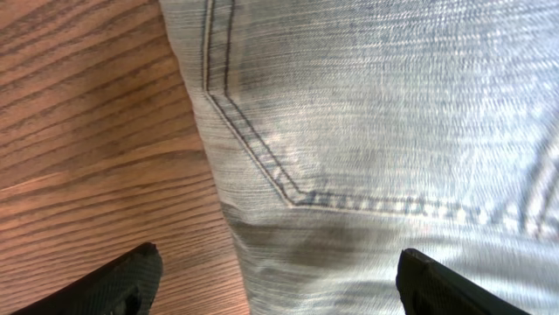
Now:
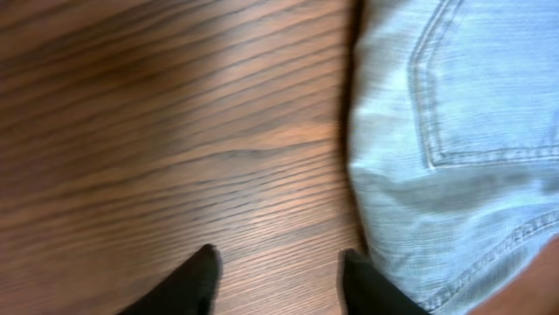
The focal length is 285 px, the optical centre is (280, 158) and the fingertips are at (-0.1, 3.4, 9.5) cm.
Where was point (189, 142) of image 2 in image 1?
[125, 143]
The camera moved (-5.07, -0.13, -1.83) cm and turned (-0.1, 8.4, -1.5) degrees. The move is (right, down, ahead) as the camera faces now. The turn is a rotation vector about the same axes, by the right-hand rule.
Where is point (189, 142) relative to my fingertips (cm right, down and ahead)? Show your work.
In image 1: (125, 143)
Lens distortion: small
With the camera's turn undone = (125, 143) rotated by (0.1, -8.4, 1.5) degrees = (66, 136)
Shift in x = 66 - 189 = -123 px
Pixels from centre = 66 - 280 = -214 px
Depth = (focal length · move right - pixels from centre · move ahead) / shift = (285 · (-5.07) - (-214) · (-1.83)) / (-123) = (-1444.95 - 391.62) / (-123) = -1836.57 / (-123) = 14.9 cm
Right of the camera = (x - centre x) · depth / focal length = (189 - 280) · 14.9 / 285 = -4.8 cm
Down from the camera = (y - centre y) · depth / focal length = (142 - 158) · 14.9 / 285 = -0.8 cm
Offset = (right, down, depth) - fingertips = (-4.8, -0.8, 14.9) - (-0.1, 3.4, 9.5) = (-4.7, -4.2, 5.4) cm
Between the fingers? no
